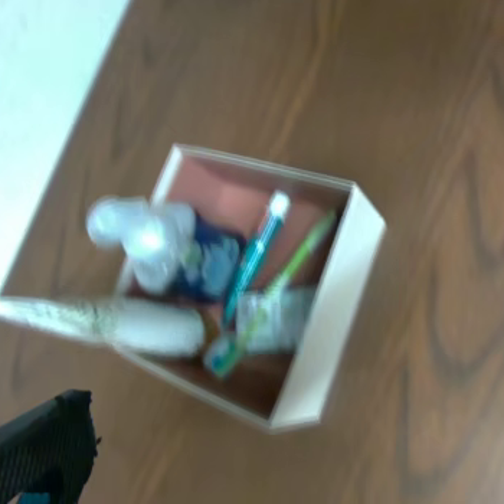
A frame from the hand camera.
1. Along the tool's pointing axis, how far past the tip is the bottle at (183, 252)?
28.2 centimetres
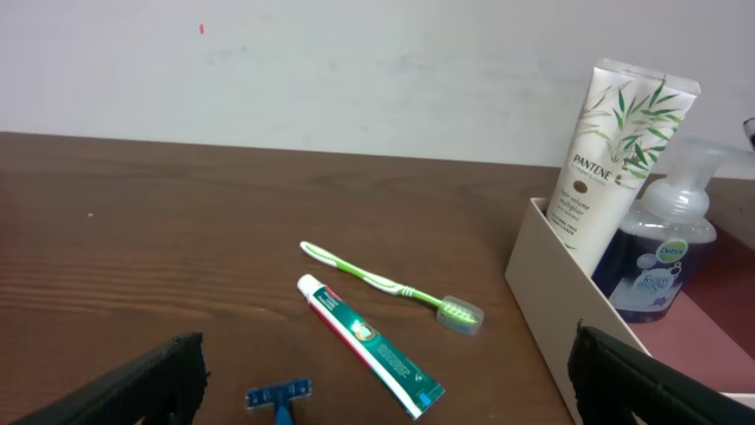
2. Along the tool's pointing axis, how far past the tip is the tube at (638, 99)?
18.4 centimetres
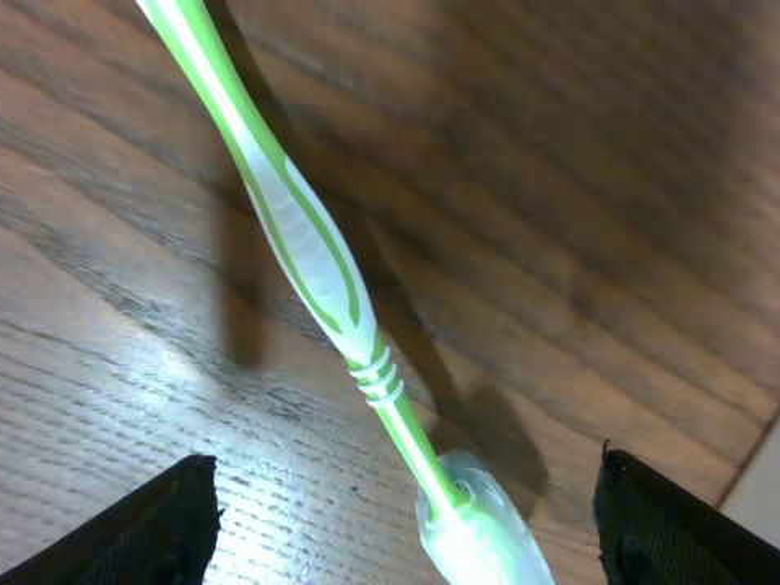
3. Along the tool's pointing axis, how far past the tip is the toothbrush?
0.5 centimetres
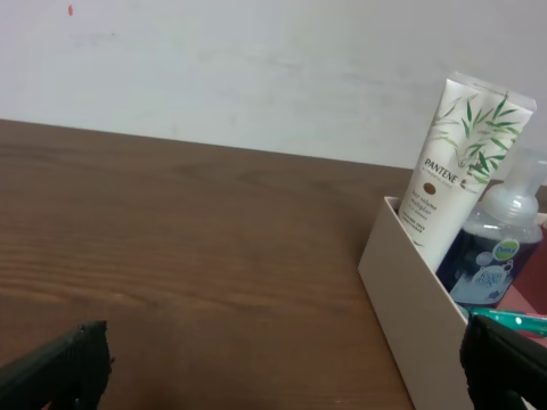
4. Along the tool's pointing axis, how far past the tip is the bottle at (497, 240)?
20.1 centimetres
